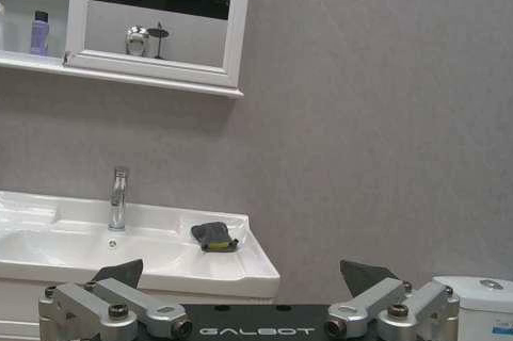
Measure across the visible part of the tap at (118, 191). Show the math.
Physical size ≈ 18.5 cm
Edges: (115, 230), (120, 167)
Apparent size = √((120 − 115)² + (230 − 167)²) = 63 px
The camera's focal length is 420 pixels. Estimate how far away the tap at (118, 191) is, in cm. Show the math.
Depth = focal length × physical size / apparent size = 420 × 18.5 / 63 = 123.3 cm
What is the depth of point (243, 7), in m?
1.094
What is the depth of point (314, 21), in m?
1.216
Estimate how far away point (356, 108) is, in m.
1.262
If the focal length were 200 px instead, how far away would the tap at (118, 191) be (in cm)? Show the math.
Depth = focal length × physical size / apparent size = 200 × 18.5 / 63 = 58.7 cm
